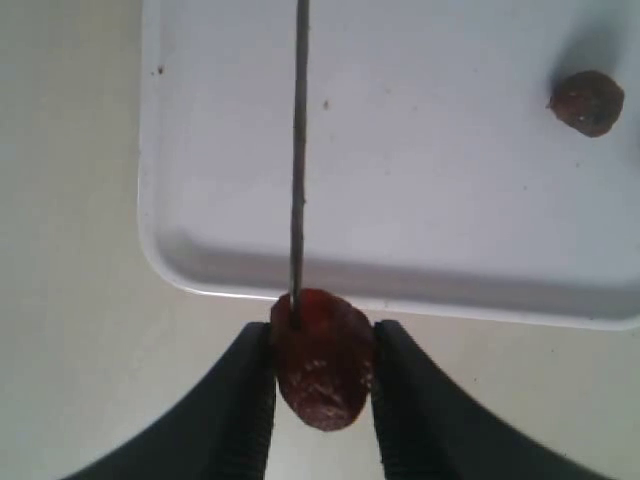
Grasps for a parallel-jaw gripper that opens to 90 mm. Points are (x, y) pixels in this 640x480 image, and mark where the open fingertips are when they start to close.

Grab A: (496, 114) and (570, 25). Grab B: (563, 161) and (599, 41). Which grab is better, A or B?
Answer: B

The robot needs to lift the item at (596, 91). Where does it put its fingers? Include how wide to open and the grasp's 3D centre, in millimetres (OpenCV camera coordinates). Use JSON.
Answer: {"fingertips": [[561, 157], [593, 44]], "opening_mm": 49, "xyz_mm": [112, -51, 216]}

